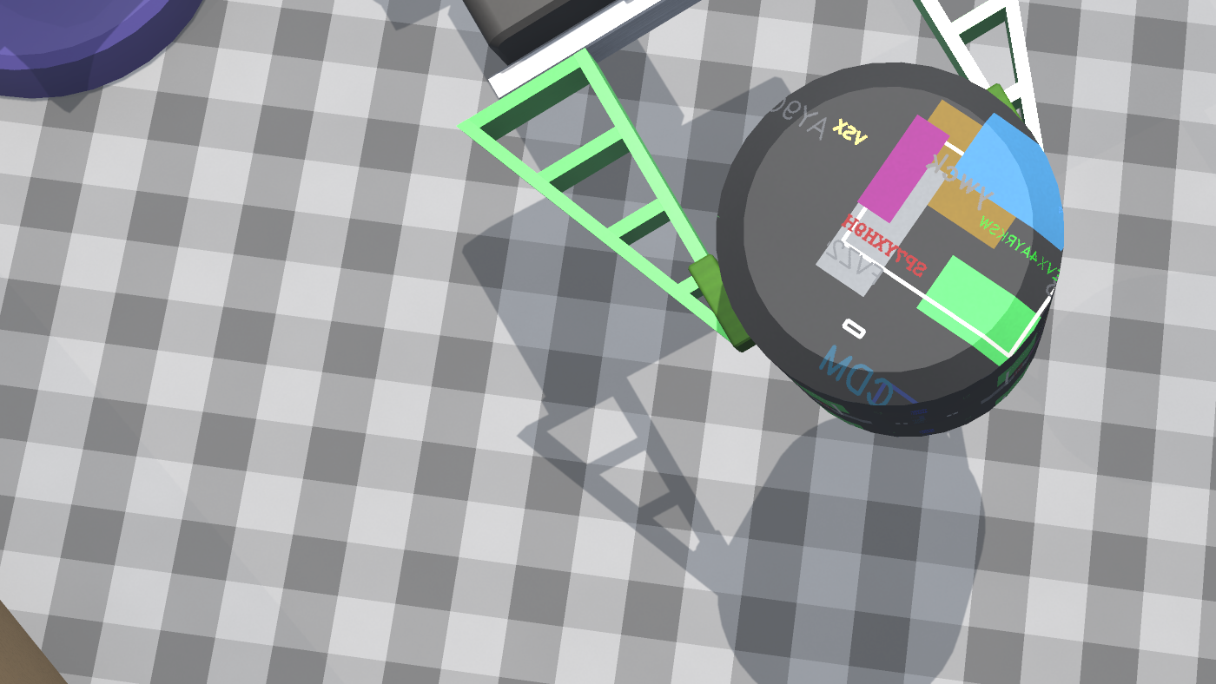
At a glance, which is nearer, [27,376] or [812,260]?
[812,260]

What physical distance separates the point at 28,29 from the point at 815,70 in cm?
29.1

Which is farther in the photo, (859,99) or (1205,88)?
(1205,88)

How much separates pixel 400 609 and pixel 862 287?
423mm

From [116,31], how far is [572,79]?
0.377 m

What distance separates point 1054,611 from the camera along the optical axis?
0.854m

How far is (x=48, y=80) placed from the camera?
894mm

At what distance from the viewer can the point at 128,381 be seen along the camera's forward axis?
88.1 cm

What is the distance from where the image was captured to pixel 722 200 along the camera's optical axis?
0.476 meters

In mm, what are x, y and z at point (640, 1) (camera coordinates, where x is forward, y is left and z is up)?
(545, -7, 77)

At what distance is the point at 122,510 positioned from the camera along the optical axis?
0.867m

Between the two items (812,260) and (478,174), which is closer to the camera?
(812,260)

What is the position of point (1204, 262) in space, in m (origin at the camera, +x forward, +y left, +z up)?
(0.891, -0.219, 0.029)

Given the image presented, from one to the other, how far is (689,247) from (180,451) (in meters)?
0.380

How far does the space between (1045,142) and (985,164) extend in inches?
17.82

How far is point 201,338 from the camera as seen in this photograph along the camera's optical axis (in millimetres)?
886

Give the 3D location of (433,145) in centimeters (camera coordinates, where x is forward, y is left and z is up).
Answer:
(90.7, 6.5, 7.4)

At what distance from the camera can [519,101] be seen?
547 mm

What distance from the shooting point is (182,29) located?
917 millimetres

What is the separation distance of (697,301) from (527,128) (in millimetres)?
379

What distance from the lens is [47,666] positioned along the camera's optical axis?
828 mm
